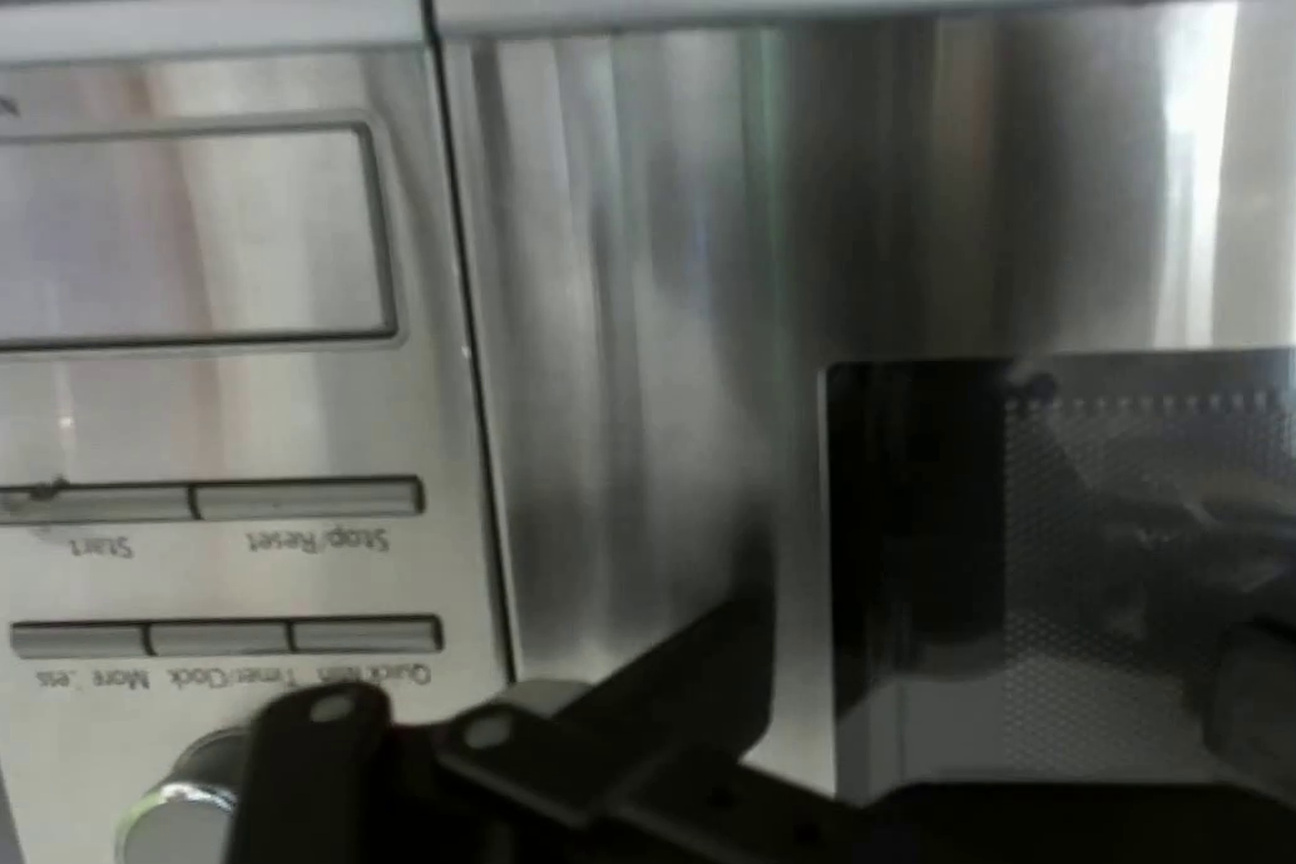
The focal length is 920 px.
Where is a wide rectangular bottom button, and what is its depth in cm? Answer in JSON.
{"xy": [335, 635], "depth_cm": 14.0}
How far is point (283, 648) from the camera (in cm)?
14.0
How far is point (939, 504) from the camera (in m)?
0.133
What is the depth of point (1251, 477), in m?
0.130
